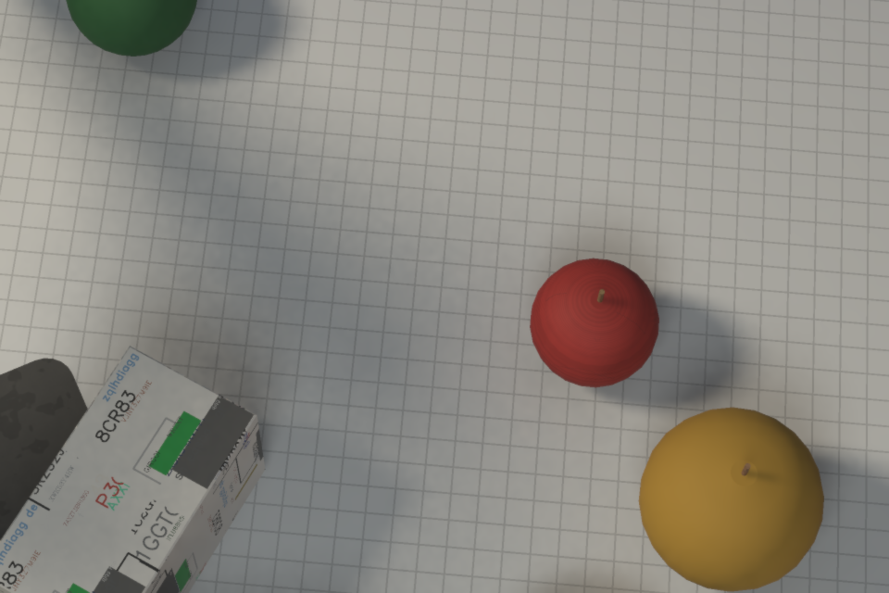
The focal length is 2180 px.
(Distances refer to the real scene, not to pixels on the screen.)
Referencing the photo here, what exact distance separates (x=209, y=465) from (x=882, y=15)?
0.444 meters

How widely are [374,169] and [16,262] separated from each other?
0.185m

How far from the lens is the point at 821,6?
45.30 inches

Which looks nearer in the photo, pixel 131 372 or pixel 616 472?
pixel 131 372

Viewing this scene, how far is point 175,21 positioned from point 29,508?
273mm

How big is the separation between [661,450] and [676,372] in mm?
84

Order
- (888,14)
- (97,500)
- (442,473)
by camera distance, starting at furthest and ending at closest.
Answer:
1. (888,14)
2. (442,473)
3. (97,500)

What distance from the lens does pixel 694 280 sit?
1.088m

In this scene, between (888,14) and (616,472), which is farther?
(888,14)

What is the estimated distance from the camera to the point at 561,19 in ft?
3.750

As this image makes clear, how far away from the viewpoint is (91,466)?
37.74 inches

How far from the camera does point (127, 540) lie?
946 millimetres

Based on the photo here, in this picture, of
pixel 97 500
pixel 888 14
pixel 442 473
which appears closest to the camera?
pixel 97 500

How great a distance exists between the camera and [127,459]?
3.151ft

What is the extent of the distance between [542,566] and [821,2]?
34.4 centimetres

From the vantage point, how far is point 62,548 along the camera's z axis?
944mm

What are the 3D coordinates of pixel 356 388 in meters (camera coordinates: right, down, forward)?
(-0.043, 0.045, 1.061)

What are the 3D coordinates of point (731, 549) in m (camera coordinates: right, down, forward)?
(0.127, 0.112, 0.967)

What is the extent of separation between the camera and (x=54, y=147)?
1106 mm

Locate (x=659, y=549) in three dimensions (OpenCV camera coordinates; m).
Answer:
(0.098, 0.115, 0.993)

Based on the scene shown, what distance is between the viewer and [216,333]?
107.0 cm

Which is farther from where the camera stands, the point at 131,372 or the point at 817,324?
the point at 817,324

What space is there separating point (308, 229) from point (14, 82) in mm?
173
